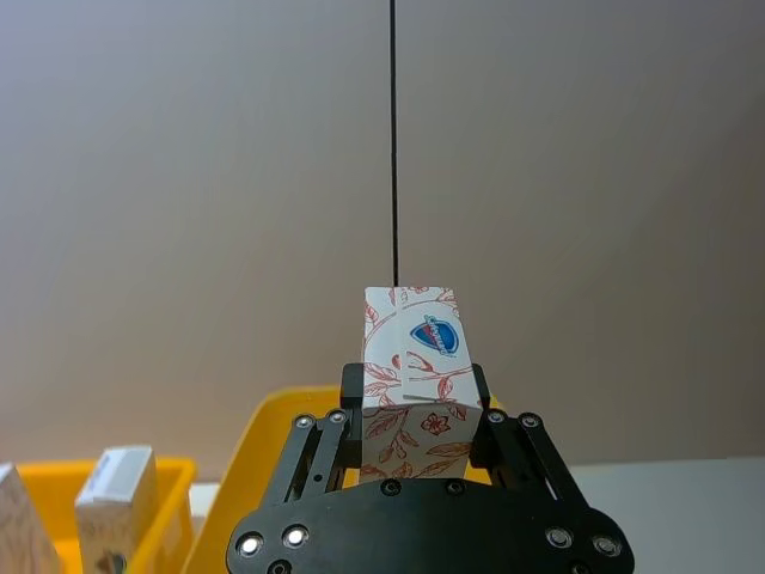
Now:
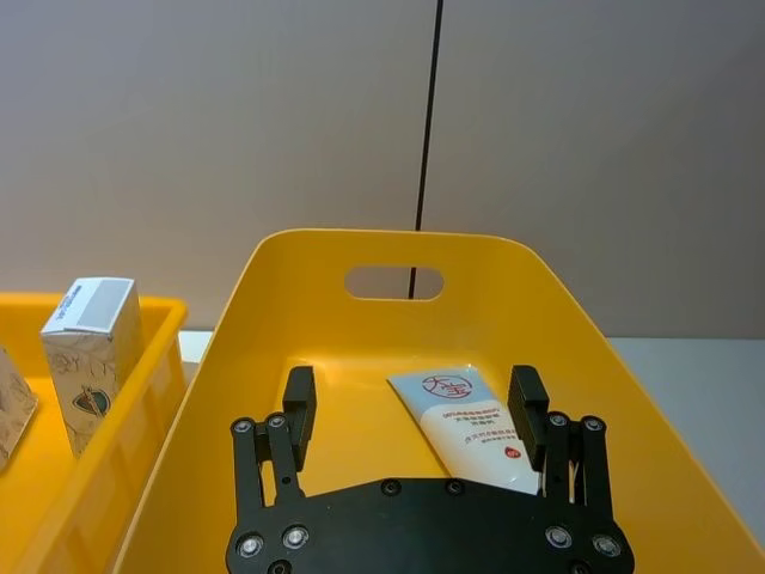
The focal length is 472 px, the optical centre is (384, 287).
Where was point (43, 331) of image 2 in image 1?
[76, 503]
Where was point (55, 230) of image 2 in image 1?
[89, 401]
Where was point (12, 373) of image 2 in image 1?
[43, 539]
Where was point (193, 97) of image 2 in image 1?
[204, 290]
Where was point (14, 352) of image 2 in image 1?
[46, 517]
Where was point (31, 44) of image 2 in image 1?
[85, 263]
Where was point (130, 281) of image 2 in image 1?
[149, 449]
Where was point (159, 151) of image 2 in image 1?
[177, 332]
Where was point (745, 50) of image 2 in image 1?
[640, 219]
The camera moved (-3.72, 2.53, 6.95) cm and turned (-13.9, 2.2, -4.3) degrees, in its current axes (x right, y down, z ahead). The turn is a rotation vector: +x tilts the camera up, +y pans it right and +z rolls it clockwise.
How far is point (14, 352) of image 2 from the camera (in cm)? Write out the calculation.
Same point in image 1: (46, 517)
Lens distortion: small
Corrected for the turn = (46, 517) rotated by (13.9, -2.2, 4.3) degrees = (34, 368)
Parallax in x = 34 - 14 = 20 px
Pixels from centre = 34 - 384 = -350 px
Depth = (focal length · move right - pixels from centre · move ahead) / parallax = (472 · (-3.72) - (-350) · 6.95) / 20 = (-1755.84 - (-2432.5)) / 20 = 676.66 / 20 = 33.8 cm
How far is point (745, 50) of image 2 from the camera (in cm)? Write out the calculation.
Same point in image 1: (640, 219)
Lens distortion: small
Corrected for the turn = (640, 219) rotated by (13.9, -2.2, 4.3) degrees = (641, 119)
Parallax in x = 641 - 745 = -104 px
Pixels from centre = 641 - 384 = 257 px
Depth = (focal length · move right - pixels from centre · move ahead) / parallax = (472 · (-3.72) - 257 · 6.95) / (-104) = (-1755.84 - 1786.15) / (-104) = -3541.99 / (-104) = 34.1 cm
